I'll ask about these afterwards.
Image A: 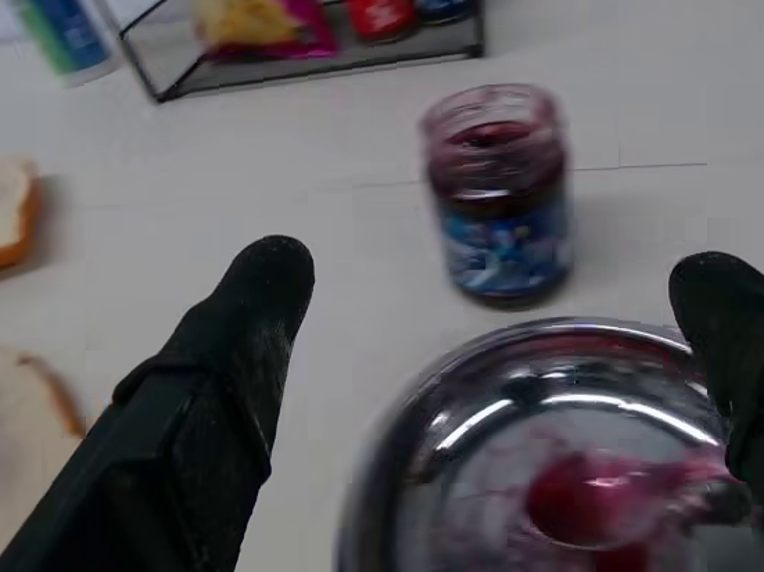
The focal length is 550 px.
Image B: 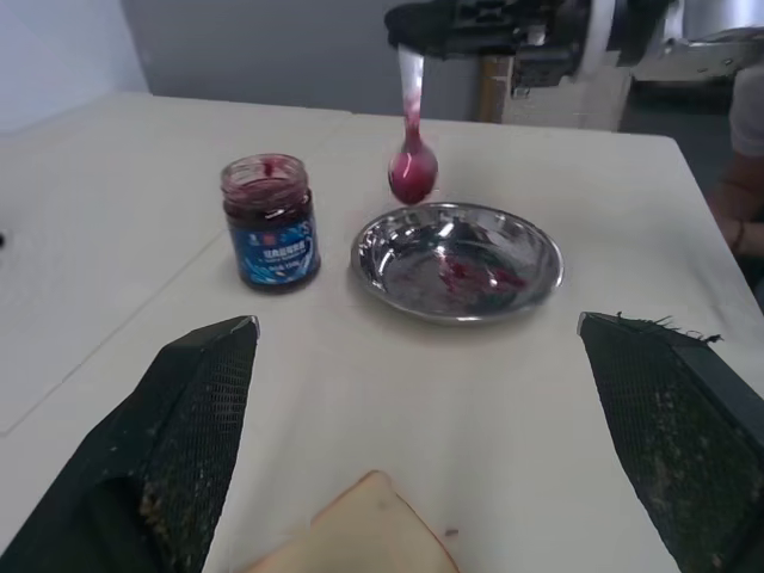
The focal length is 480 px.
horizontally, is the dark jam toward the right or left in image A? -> Right.
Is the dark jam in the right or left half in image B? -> Left.
